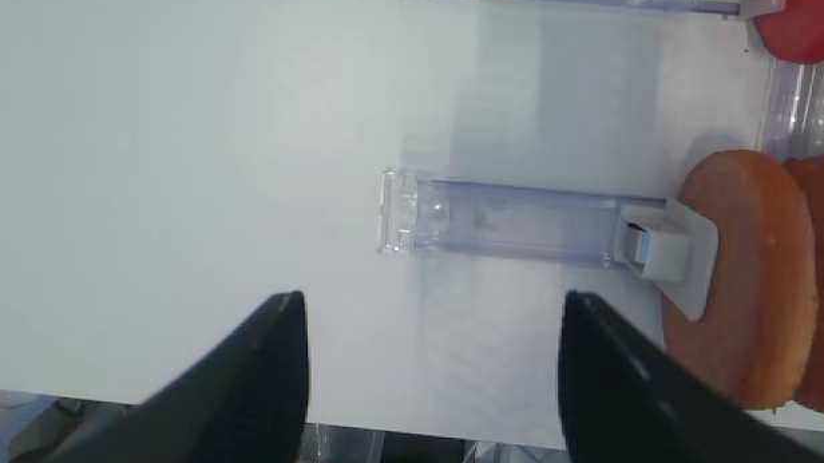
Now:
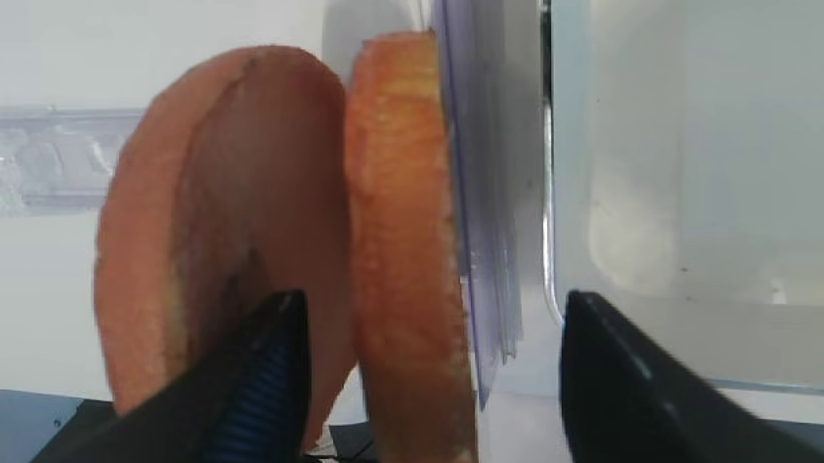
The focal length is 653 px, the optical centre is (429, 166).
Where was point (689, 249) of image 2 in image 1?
out of view
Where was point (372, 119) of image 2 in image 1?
out of view
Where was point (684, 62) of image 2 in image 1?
out of view
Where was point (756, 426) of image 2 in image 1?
on the gripper
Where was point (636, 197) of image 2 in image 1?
out of view
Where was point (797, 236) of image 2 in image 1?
out of view
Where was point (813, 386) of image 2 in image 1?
out of view
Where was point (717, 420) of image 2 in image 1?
on the gripper
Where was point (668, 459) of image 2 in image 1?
on the gripper
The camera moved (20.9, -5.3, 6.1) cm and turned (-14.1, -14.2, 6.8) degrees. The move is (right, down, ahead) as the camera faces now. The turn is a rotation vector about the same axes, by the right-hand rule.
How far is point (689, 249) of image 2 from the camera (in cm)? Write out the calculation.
In image 1: out of view, so can't triangulate
Estimated depth ≈ 18.6 cm
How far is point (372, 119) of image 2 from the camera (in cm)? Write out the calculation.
In image 1: out of view, so can't triangulate
Estimated depth ≈ 10.1 cm
